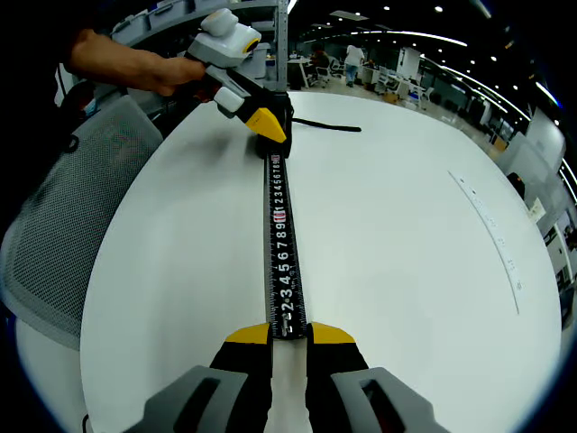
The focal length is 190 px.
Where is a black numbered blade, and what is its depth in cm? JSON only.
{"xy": [287, 317], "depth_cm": 11.3}
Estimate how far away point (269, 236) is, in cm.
15.6
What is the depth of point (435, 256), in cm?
16.5
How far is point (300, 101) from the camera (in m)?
0.432
